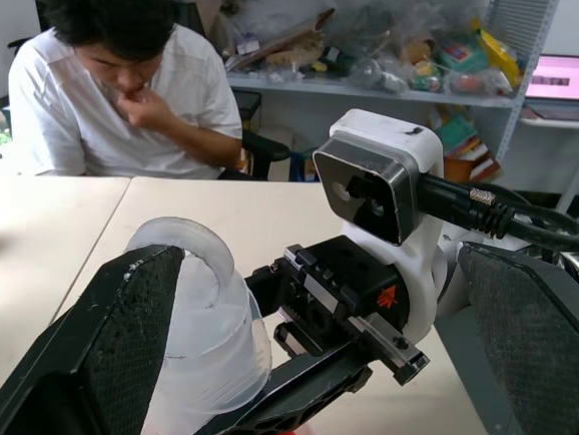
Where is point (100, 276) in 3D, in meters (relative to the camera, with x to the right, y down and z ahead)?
(-0.036, 0.011, 0.074)

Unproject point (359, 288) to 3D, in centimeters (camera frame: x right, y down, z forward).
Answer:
(2.7, 2.8, 15.4)

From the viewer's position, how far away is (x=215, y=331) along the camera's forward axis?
0.119 metres

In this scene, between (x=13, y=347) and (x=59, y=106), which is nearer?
(x=13, y=347)

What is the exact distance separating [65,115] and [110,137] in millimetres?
96

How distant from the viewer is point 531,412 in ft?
0.234

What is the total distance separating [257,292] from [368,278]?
0.050 metres

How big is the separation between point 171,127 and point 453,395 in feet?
2.437

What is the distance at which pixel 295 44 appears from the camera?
1456 millimetres

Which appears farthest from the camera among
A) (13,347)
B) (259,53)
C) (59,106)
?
(259,53)

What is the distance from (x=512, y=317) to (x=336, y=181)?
0.299 ft

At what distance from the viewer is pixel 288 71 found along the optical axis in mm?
1440

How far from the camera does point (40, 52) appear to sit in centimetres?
75.4

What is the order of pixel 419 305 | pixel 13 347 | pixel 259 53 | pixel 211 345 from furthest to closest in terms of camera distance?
pixel 259 53, pixel 13 347, pixel 419 305, pixel 211 345

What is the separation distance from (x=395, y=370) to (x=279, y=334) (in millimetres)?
67

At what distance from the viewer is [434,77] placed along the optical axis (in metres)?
1.419

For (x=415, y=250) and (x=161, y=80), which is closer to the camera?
(x=415, y=250)

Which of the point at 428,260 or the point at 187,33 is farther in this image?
the point at 187,33

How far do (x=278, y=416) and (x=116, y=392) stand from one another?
0.079 metres

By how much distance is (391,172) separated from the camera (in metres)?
0.135

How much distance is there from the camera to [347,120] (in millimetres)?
161

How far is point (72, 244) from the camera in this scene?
0.473m

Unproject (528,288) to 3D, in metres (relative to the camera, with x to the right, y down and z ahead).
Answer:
(0.045, 0.013, 0.074)
